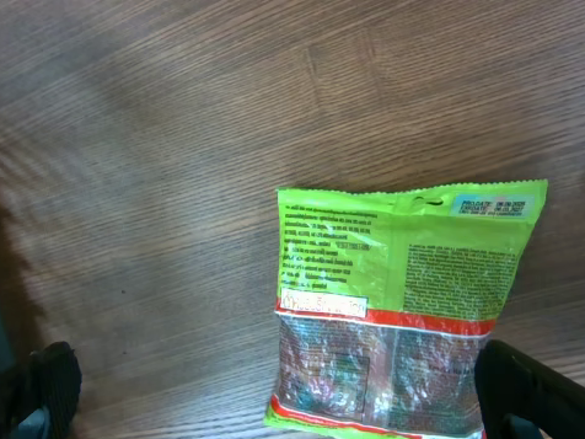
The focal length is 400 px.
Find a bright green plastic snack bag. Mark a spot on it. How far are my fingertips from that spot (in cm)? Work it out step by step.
Where the fingertips would meet: at (276, 363), depth ≈ 9.5 cm
Bright green plastic snack bag: at (400, 260), depth ≈ 22.1 cm
Forward = object depth − fingertip depth = 22.1 − 9.5 = 12.6 cm
Right of the fingertips ≈ 6.7 cm
Down from the fingertips ≈ -1.3 cm
Total distance = √(forward² + right² + down²) = √(12.6² + 6.7² + (-1.3)²) = 14.3 cm
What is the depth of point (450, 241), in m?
0.22
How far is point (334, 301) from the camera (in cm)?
22.8
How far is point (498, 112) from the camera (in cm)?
23.1
